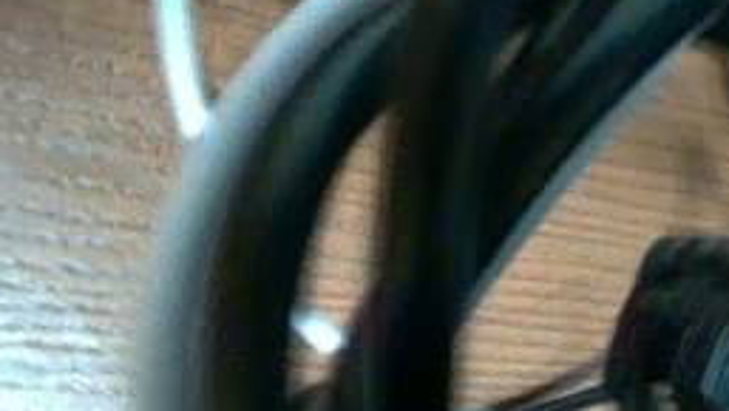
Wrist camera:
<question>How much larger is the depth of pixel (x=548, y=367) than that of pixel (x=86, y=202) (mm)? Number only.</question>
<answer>57</answer>
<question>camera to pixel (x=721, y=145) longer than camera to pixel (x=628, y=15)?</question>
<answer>Yep.</answer>
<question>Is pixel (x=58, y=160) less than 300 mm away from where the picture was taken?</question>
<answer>Yep.</answer>
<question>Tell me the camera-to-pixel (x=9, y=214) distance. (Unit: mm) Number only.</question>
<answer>154</answer>
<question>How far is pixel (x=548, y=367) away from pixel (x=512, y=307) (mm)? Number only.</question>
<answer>21</answer>
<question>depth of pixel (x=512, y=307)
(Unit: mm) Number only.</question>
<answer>204</answer>
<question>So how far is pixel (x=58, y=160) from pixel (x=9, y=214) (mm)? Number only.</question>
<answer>11</answer>
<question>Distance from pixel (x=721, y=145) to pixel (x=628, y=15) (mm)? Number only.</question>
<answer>145</answer>
